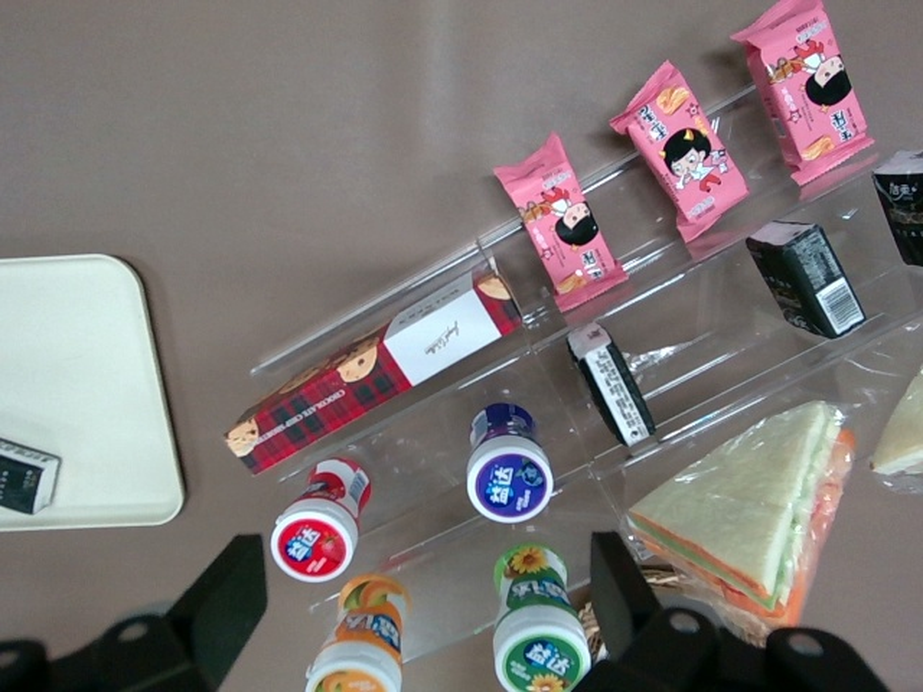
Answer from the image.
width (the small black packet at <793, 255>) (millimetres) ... 46
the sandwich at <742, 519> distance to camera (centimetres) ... 30.3
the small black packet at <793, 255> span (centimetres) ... 8.2
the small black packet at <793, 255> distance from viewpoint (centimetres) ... 33.7
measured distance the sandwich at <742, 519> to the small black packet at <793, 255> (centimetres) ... 16.2
